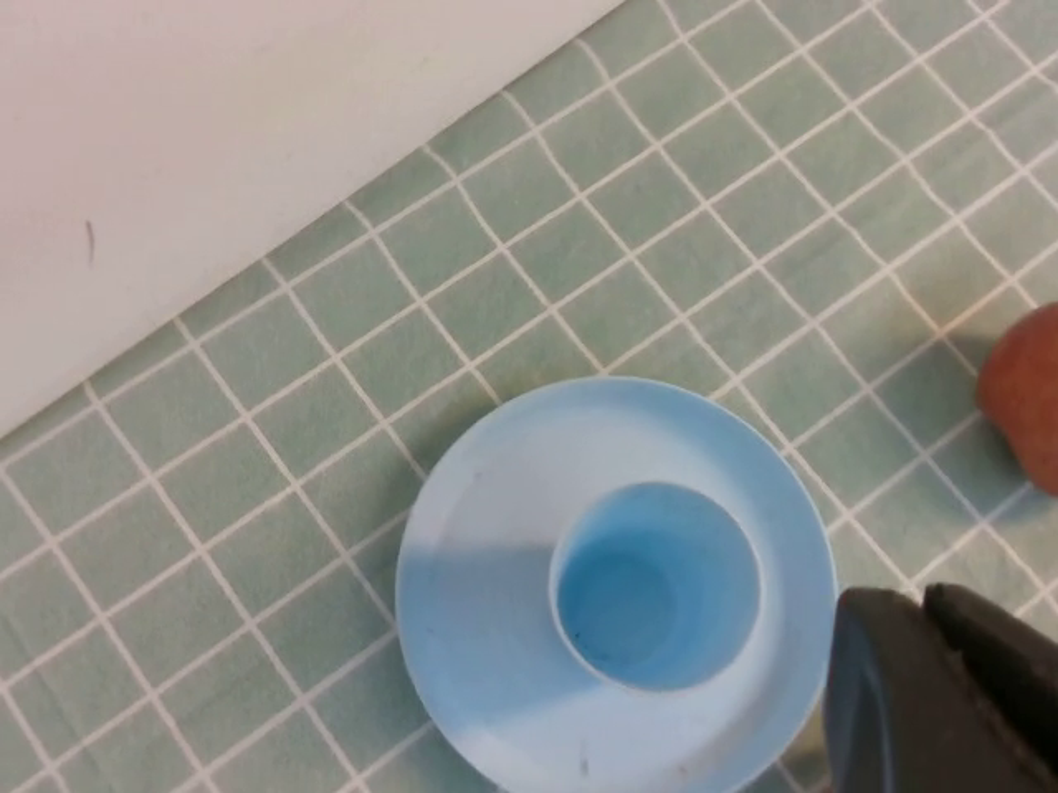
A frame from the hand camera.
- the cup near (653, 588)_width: 9.3 centimeters
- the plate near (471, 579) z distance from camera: 47.5 centimeters
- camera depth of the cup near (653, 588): 47.0 centimeters
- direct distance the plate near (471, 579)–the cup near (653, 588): 8.5 centimeters
